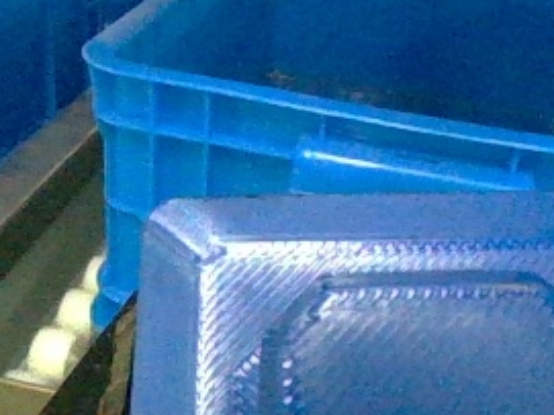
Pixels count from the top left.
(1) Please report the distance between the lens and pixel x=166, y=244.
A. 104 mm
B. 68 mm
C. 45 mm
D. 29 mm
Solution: B
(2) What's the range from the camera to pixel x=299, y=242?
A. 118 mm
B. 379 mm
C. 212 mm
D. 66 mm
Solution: D
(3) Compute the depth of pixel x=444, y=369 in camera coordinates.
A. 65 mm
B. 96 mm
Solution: A
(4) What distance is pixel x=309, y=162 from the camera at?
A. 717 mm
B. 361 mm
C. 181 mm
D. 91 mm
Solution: B
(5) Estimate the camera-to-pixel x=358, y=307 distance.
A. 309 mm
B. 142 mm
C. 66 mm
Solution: C
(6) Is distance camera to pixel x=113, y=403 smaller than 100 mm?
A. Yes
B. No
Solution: A
